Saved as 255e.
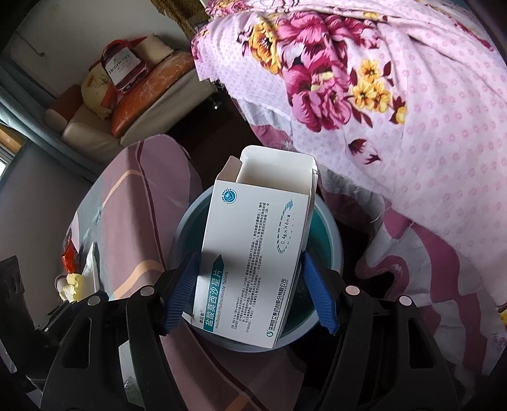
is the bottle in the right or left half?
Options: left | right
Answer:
left
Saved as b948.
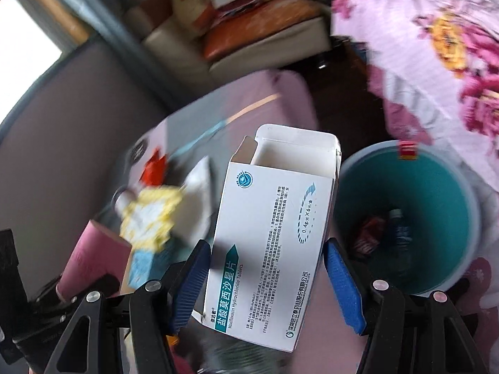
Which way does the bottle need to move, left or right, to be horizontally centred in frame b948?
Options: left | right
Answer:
left
